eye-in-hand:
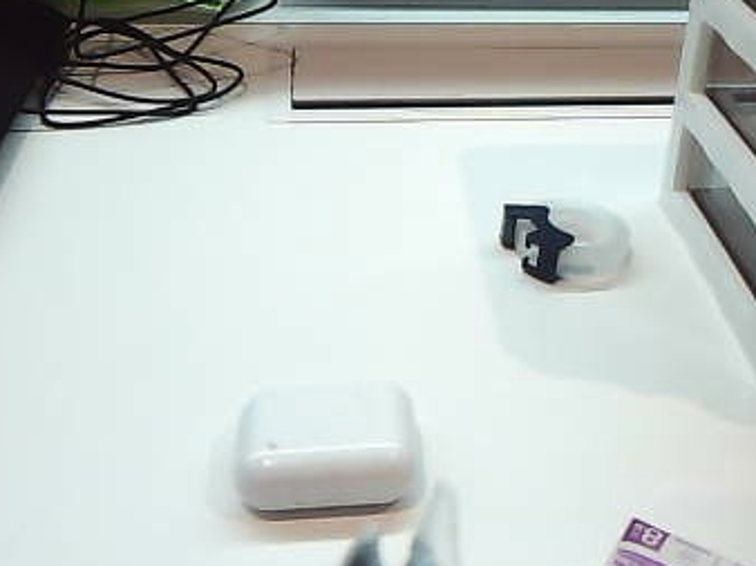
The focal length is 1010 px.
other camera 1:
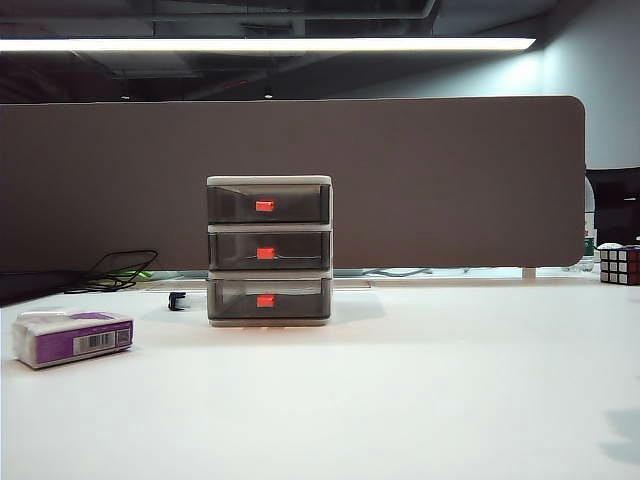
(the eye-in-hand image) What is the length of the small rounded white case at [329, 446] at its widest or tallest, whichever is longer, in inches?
about 2.2 in
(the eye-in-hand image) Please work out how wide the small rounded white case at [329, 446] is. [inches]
about 1.5 in
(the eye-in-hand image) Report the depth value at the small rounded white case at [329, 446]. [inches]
about 11.9 in
